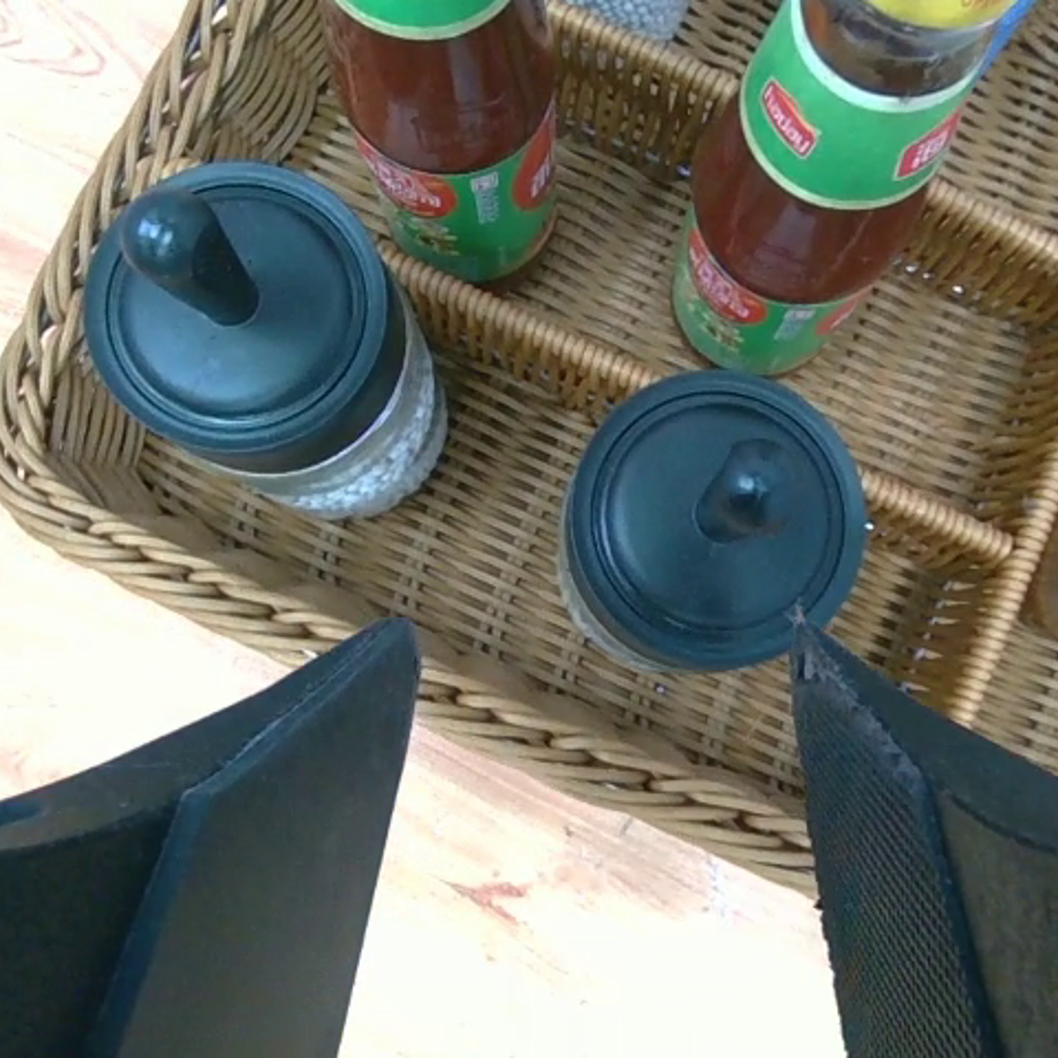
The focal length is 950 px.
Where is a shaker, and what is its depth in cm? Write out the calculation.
Location: (258, 351)
Edge pixels: (204, 459), (351, 213)
Span in the image = √((351 - 204)² + (459 - 213)²) = 287 px
Real span ≈ 5.9 cm
Depth = focal length × real span / span in the image = 950 × 5.9 / 287 = 19.5 cm
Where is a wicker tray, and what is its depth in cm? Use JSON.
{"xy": [959, 384], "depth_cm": 31.4}
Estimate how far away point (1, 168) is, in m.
0.318
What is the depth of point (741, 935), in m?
0.297
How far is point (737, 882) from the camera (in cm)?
29.9
